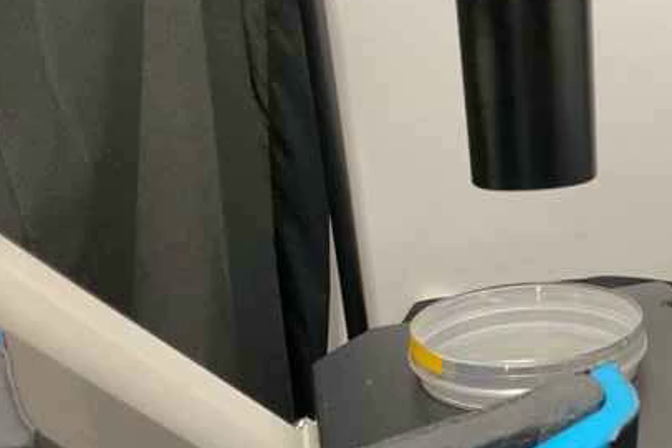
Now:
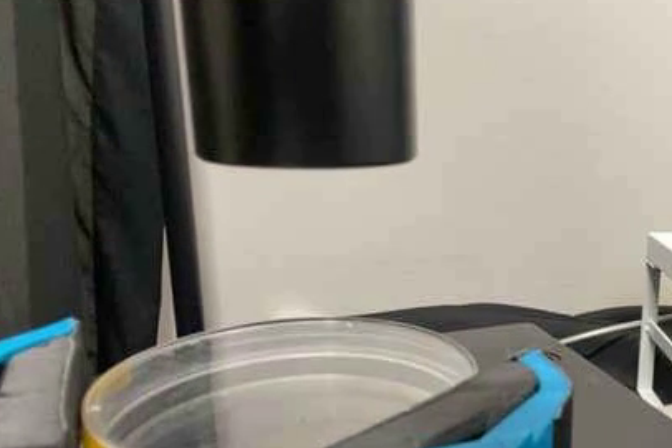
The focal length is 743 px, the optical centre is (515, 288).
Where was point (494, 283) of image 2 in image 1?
[615, 258]
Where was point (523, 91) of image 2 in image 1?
[634, 79]
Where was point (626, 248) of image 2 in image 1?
out of view
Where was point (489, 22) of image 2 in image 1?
[599, 19]
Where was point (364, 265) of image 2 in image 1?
[498, 249]
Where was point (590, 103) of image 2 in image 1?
out of view
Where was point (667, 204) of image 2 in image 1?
out of view
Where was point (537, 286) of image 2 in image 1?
[656, 259]
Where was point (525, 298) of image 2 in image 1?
[645, 270]
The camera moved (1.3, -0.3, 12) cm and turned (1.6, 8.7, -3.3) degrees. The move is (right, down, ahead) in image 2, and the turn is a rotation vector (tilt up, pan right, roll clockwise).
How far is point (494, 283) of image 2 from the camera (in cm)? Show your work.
Match in image 1: (615, 258)
Lens distortion: small
With the camera's turn undone = (615, 258) rotated by (-1.6, -8.7, 3.3) degrees = (503, 281)
Shift in x = 503 - 494 = 9 px, too small to triangulate
Depth: about 122.1 cm
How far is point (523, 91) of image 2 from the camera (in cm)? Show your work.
Match in image 1: (634, 79)
Lens distortion: small
With the camera's turn undone = (634, 79) rotated by (-1.6, -8.7, 3.3) degrees = (531, 108)
Shift in y = 108 - 91 = 17 px
Pixels from centre = 108 - 288 = -180 px
Depth = (focal length * move down - pixels from centre * move ahead) / shift = (743 * (-0.3) - (-180) * 12) / 17 = (-222.9 - (-2160)) / 17 = 1937.1 / 17 = 113.9 cm
